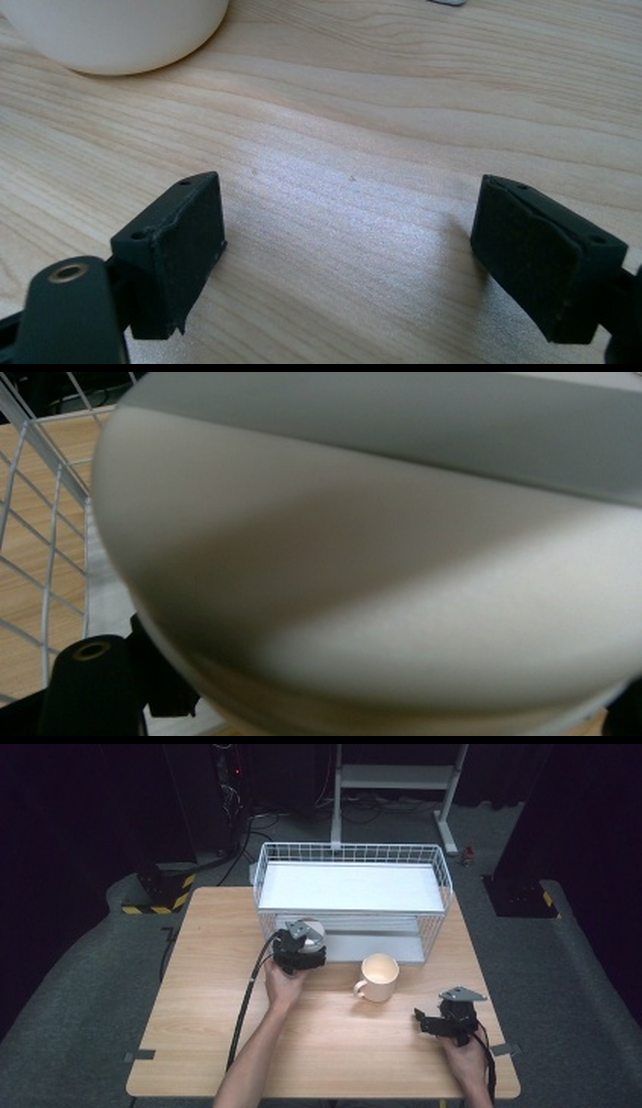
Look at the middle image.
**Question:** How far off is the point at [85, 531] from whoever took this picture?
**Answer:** about 182 mm

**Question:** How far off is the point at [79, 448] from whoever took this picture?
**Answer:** about 243 mm

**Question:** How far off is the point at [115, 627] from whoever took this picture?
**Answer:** about 147 mm

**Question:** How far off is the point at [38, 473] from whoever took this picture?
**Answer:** about 229 mm

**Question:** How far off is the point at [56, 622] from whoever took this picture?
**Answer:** about 165 mm

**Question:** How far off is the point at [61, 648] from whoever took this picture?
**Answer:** about 158 mm

